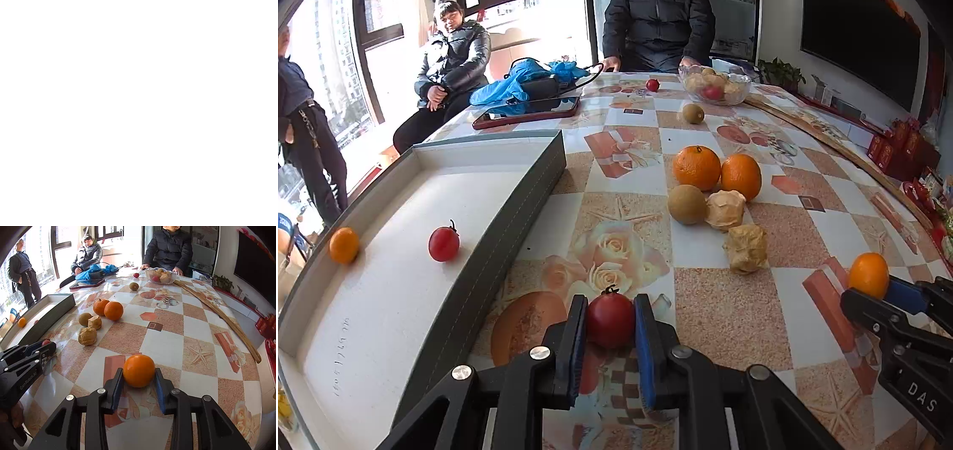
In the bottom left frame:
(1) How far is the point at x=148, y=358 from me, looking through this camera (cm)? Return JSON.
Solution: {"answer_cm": 11.1}
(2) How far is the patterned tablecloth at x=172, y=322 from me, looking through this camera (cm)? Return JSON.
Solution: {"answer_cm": 19.2}
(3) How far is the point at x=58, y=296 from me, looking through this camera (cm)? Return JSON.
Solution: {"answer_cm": 25.0}
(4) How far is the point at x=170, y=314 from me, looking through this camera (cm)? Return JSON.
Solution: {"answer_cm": 20.9}
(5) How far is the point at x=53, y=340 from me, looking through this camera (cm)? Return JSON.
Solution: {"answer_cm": 16.0}
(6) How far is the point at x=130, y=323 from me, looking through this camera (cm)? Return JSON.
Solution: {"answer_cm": 18.9}
